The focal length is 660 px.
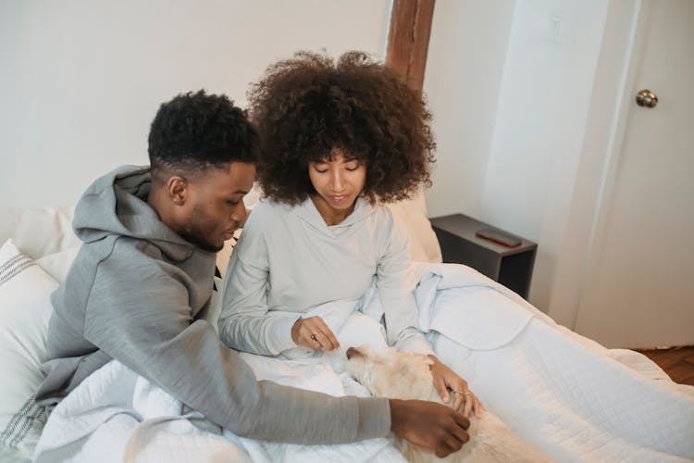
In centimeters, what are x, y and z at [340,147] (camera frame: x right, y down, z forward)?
(-2, -20, 155)

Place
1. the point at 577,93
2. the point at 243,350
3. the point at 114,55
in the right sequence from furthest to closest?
the point at 577,93, the point at 114,55, the point at 243,350

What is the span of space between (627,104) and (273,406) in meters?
2.11

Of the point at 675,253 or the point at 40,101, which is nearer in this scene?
the point at 40,101

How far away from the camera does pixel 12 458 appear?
124 cm

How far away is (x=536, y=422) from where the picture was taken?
1.42 metres

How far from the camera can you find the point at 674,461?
4.34 ft

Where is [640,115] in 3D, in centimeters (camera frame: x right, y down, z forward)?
(119, -47, 267)

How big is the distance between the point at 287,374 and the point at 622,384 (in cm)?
73

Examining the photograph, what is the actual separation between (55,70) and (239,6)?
57cm

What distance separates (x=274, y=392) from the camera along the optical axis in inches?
45.9

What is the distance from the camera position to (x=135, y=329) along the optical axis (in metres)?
1.08

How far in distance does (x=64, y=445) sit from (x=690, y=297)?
278 centimetres

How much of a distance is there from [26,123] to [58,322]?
2.27 feet

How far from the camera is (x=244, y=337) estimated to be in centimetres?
146

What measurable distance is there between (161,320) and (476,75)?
81.1 inches

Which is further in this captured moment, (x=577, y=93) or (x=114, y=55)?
(x=577, y=93)

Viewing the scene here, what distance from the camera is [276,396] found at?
116 cm

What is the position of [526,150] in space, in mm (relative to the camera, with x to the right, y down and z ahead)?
(774, -350, 2854)

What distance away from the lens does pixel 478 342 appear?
1.60m

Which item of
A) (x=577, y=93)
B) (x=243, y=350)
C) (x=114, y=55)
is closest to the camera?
(x=243, y=350)

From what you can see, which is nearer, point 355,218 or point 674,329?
point 355,218

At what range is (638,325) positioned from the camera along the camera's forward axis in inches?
118
